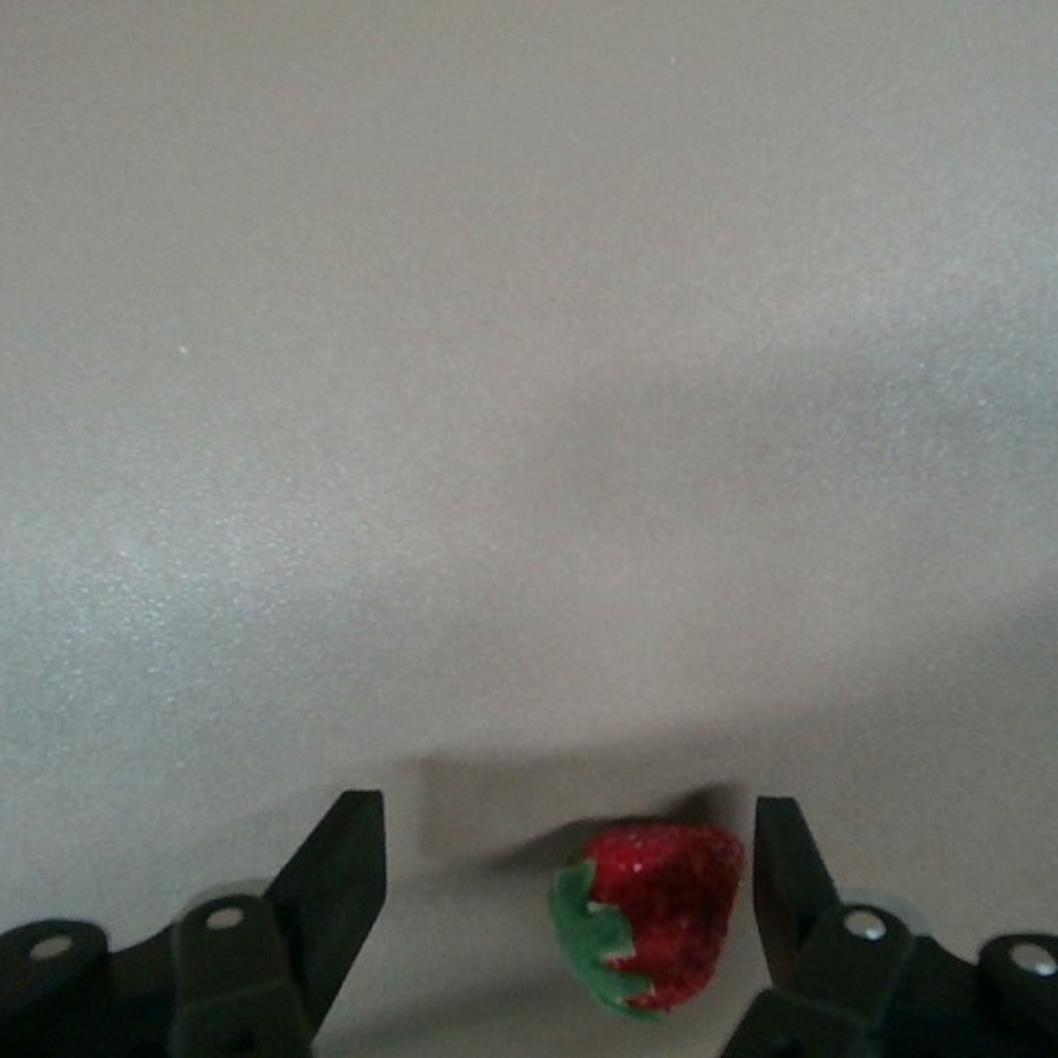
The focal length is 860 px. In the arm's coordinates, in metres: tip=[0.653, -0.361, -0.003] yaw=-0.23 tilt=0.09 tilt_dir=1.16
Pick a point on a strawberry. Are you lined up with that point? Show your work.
Strawberry: pixel (642, 913)
Spot straight below the gripper: (568, 861)
Offset right in the picture ≈ 0.013 m
Offset up in the picture ≈ 0.000 m
Picture right, in the arm's axes = (cos(yaw), sin(yaw)) = (cos(-0.23), sin(-0.23)) = (0.974, -0.228)
Picture up, in the arm's axes = (-sin(yaw), cos(yaw)) = (0.228, 0.974)
Move = offset right * picture right + offset up * picture up = 0.013 * (0.974, -0.228) + 0.000 * (0.228, 0.974) = (0.013, -0.003) m
Target = tip + move = (0.653, -0.361) + (0.013, -0.003) = (0.666, -0.364) m
Length of the move = sqrt(0.013^2 + (-0.003)^2) = 0.013 m
Lined up (within 0.02 m)? 0.013 < 0.02, so yes
